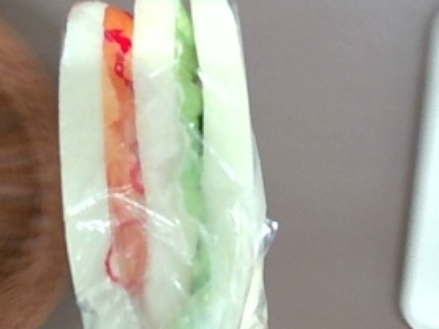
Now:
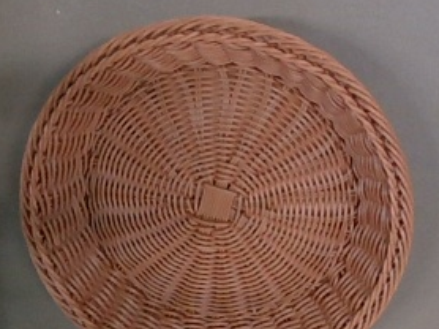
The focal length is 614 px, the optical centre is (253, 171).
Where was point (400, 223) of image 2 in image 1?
hidden
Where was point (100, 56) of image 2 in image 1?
out of view
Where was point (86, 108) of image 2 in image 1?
out of view
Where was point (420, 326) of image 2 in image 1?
out of view
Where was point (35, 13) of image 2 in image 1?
out of view
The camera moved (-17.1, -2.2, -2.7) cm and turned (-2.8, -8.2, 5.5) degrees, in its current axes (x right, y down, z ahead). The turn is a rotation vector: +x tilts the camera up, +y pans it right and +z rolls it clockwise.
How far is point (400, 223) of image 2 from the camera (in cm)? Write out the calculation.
Same point in image 1: hidden, so can't triangulate
Depth: about 44.0 cm
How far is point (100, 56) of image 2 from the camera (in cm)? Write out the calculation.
Same point in image 1: out of view, so can't triangulate
Depth: about 42.6 cm
